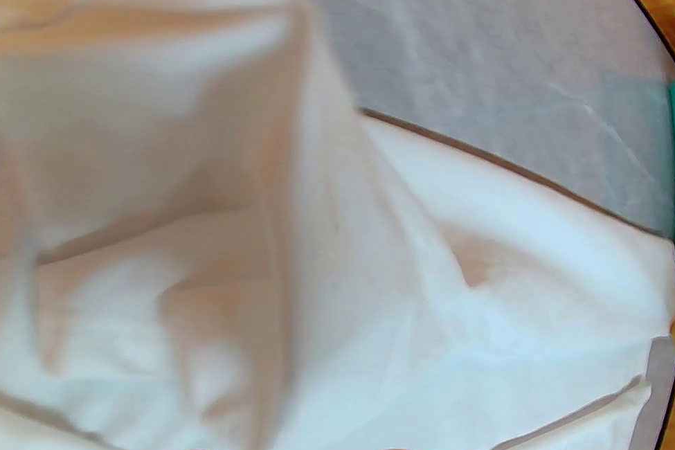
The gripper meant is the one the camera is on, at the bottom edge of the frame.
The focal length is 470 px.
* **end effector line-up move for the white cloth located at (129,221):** left 47 millimeters / up 12 millimeters
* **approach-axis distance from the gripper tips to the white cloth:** 84 millimeters
